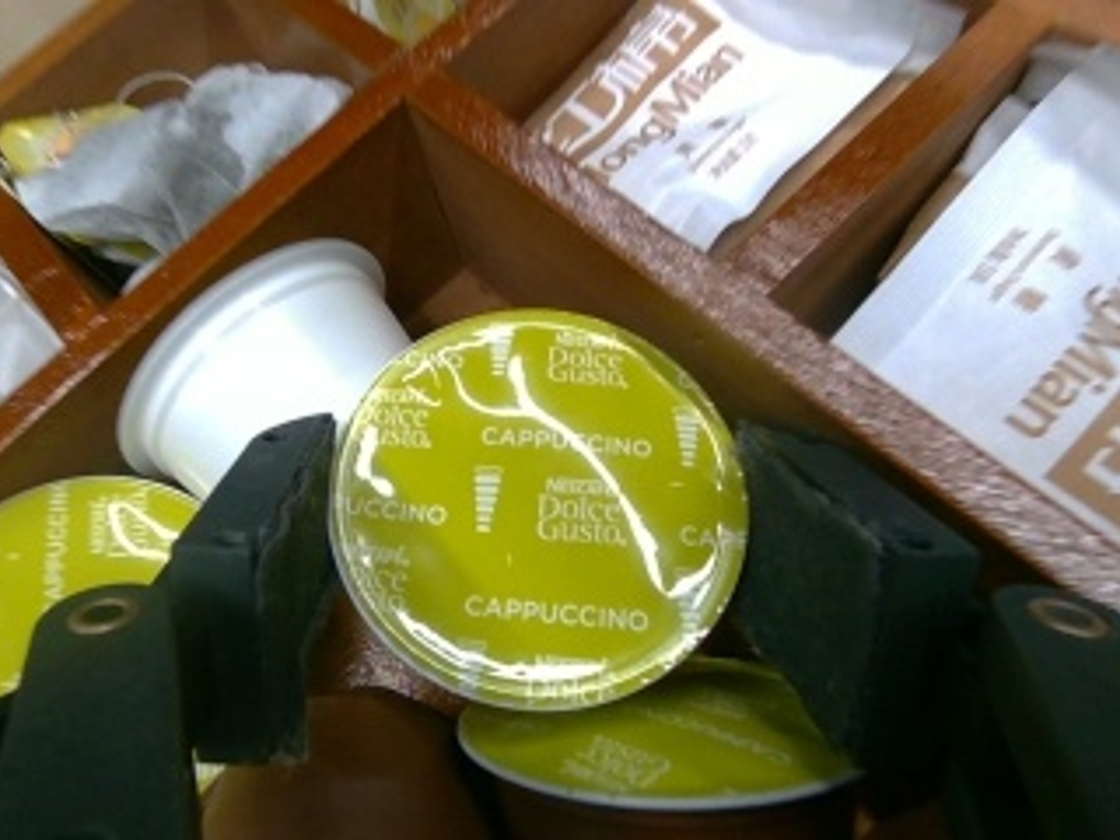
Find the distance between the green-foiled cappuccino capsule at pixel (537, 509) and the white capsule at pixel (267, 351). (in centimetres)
My estimate is 4.8 cm.
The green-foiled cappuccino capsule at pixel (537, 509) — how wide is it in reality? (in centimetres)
Around 4.5 cm, I'd say.
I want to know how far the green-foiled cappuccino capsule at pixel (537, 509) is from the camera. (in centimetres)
It's about 8.3 cm away.
